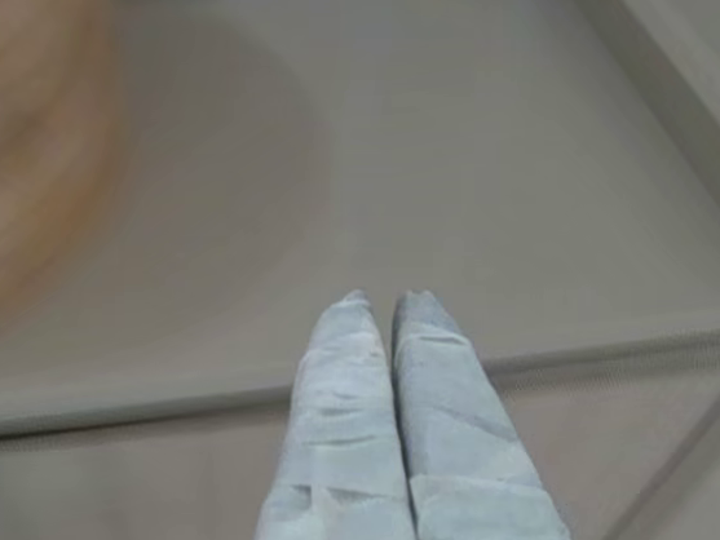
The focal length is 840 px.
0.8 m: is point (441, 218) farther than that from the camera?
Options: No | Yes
No
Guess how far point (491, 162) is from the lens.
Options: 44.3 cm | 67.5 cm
44.3 cm
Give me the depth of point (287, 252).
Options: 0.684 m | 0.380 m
0.380 m
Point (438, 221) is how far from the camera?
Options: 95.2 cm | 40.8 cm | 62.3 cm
40.8 cm
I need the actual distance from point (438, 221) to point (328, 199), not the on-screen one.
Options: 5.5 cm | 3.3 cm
5.5 cm
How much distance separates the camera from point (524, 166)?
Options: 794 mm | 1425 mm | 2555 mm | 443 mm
443 mm
